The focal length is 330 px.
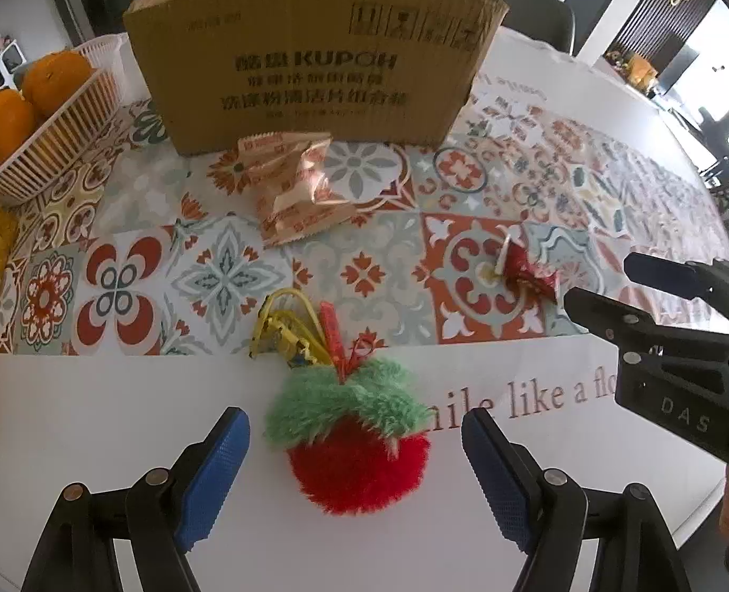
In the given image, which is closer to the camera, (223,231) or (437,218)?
(223,231)

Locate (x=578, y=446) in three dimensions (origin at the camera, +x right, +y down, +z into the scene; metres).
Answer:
(0.169, 0.112, 0.194)

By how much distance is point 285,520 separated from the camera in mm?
158

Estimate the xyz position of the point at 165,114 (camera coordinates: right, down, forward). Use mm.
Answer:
(-143, -138, 180)

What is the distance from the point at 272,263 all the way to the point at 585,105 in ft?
1.73

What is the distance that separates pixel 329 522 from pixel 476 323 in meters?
0.16

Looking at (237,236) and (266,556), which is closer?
(266,556)

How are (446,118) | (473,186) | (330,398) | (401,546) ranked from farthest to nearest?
1. (473,186)
2. (446,118)
3. (401,546)
4. (330,398)

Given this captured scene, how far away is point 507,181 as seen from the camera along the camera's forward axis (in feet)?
0.86

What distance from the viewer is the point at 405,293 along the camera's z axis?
0.704 ft

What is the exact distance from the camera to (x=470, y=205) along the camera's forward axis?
0.25 m

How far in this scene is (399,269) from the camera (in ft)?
0.72

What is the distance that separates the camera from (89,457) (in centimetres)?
14.8

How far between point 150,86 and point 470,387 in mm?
299

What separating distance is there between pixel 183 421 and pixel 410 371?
148 millimetres

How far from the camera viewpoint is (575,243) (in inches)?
9.98

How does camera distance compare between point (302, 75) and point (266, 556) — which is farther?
point (302, 75)

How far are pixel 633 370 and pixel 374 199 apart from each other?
20.1 centimetres

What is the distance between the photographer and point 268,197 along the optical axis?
20.2cm

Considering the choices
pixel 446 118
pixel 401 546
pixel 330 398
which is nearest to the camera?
pixel 330 398

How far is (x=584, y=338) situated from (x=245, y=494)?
0.906 ft

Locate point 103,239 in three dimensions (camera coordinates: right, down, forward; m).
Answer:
(-0.213, -0.053, 0.201)

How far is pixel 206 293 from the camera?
0.20m
